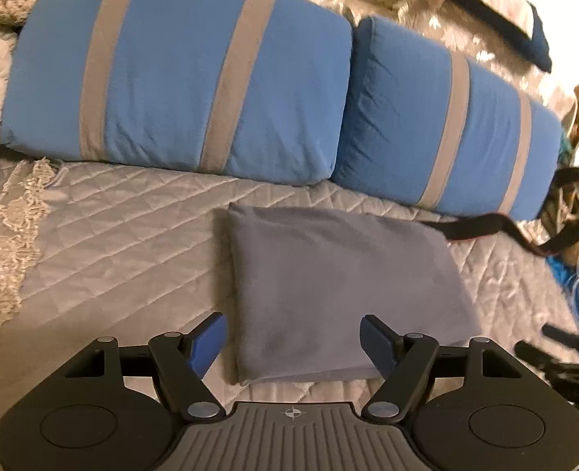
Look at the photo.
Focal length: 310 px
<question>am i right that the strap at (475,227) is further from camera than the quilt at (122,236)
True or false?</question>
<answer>true</answer>
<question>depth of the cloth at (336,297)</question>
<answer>31.1 centimeters</answer>
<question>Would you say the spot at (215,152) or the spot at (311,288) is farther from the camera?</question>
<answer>the spot at (215,152)</answer>
